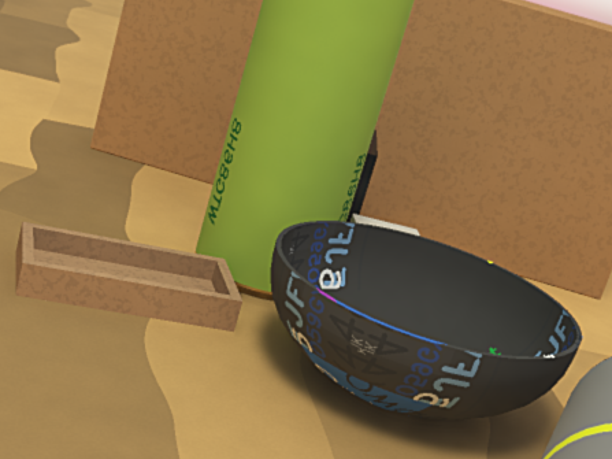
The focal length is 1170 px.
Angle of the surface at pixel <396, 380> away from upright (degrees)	27 deg
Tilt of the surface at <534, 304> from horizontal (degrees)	85 deg
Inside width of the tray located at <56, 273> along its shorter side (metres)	0.03 m
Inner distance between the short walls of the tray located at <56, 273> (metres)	0.07 m
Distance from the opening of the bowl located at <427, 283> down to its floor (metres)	0.03 m
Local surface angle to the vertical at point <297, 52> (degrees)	0 deg
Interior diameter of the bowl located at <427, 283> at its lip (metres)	0.10 m
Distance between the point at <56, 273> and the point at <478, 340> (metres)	0.15 m
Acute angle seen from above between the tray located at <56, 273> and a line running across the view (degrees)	14 deg
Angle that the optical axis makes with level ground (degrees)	17 deg
